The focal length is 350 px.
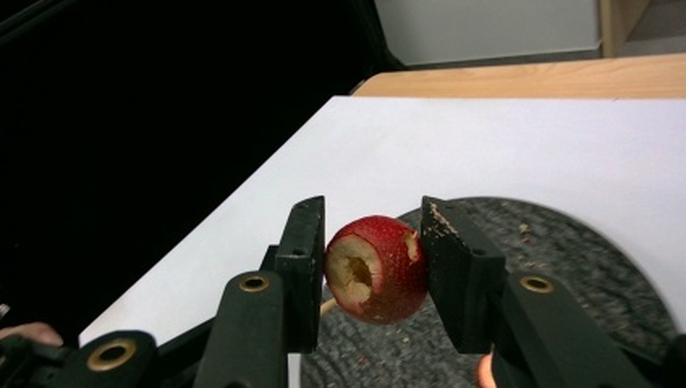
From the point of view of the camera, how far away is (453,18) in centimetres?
141.6

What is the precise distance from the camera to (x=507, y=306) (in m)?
0.07

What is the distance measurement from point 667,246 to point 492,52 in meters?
1.41

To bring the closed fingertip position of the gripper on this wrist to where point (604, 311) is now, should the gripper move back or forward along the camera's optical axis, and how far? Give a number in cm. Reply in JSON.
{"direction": "forward", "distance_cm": 6.9}

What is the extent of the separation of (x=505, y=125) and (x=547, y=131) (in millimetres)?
41

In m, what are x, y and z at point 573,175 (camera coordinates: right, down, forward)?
(0.176, -0.014, 0.266)

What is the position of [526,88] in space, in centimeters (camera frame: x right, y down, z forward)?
(19.9, -11.4, 37.9)

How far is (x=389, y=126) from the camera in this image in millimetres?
441

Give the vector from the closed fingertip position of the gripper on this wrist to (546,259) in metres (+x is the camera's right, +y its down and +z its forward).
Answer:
(0.117, 0.034, 0.104)

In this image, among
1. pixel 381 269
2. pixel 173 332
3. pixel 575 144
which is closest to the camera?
pixel 381 269

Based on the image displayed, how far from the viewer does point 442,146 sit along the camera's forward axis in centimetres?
36.6

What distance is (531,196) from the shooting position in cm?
27.1

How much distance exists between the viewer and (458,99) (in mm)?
408

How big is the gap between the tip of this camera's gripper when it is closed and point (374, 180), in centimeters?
27.2

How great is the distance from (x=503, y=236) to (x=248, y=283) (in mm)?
215

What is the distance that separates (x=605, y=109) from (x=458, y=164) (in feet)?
0.41

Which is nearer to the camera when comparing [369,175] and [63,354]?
[63,354]

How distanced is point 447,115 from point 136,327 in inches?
16.86

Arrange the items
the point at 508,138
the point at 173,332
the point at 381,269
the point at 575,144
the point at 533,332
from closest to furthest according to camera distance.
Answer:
the point at 533,332, the point at 381,269, the point at 575,144, the point at 508,138, the point at 173,332

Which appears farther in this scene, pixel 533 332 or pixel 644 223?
pixel 644 223

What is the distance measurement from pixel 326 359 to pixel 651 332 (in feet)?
0.59

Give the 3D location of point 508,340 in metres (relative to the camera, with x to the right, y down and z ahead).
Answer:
(0.032, 0.028, 0.066)

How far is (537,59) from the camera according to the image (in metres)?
1.32

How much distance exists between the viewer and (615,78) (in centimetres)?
32.4

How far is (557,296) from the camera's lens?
64 millimetres

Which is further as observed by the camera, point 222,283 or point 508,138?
point 222,283

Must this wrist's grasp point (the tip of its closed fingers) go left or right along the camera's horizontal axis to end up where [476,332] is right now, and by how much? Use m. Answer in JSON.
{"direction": "right", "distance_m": 0.020}
